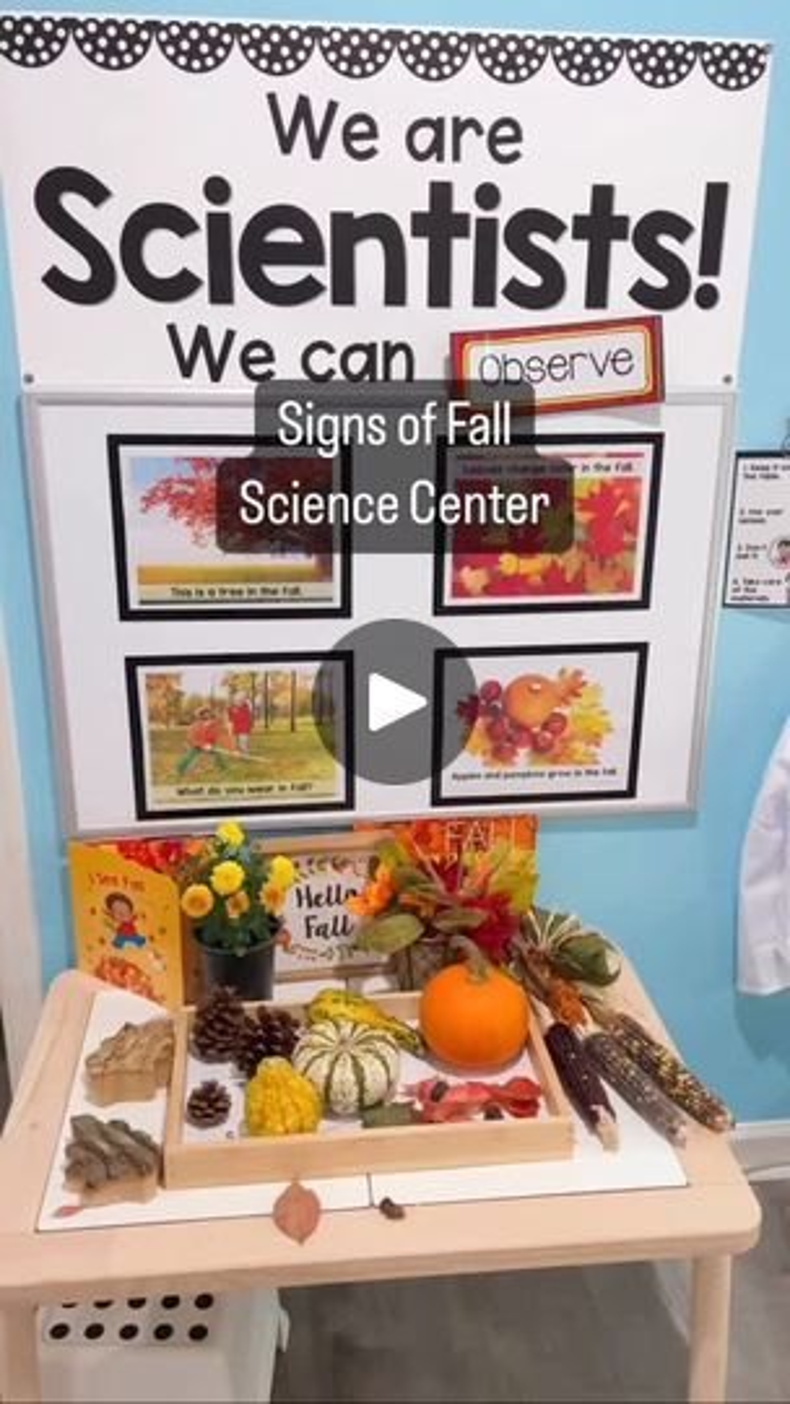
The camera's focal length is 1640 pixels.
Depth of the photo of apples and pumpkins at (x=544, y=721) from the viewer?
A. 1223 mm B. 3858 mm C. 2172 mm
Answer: C.
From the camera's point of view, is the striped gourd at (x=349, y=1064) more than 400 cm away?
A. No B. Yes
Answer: A.
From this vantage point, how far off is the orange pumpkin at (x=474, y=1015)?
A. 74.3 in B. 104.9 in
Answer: A.
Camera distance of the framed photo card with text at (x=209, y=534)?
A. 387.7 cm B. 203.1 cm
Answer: B.
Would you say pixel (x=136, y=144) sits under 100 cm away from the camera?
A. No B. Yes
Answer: A.
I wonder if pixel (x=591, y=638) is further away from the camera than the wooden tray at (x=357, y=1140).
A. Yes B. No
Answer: A.
